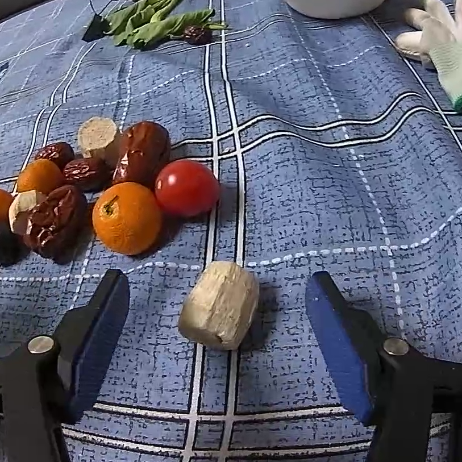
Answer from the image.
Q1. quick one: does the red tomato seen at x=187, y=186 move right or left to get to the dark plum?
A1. Left

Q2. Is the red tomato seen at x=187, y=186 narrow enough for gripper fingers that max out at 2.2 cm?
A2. No

